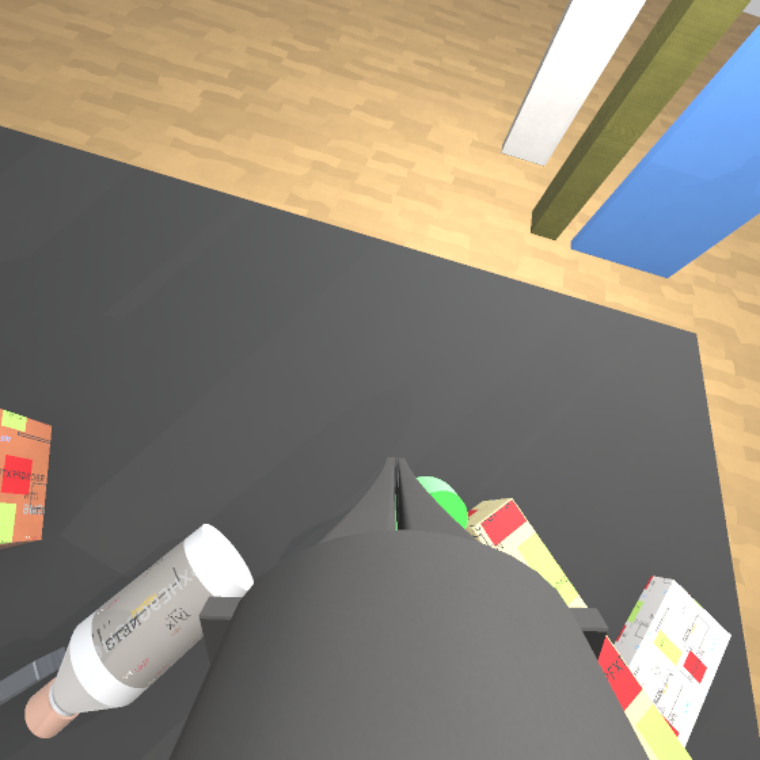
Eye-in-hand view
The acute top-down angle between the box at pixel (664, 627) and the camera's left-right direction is 43 deg.
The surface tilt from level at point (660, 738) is 0 deg.
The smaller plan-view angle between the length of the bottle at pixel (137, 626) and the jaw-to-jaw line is 44 deg.
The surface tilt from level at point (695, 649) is 0 deg.
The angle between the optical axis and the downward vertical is 23 deg.
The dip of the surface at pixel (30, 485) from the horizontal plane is 90 deg.
